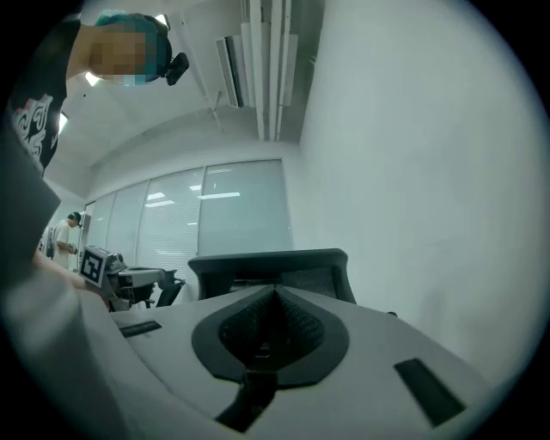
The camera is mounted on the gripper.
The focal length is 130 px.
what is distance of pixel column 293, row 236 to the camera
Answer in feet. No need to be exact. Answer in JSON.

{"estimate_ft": 5}

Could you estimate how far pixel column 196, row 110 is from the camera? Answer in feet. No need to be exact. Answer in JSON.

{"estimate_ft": 5}

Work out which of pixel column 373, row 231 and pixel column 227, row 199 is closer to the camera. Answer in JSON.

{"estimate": "pixel column 373, row 231"}

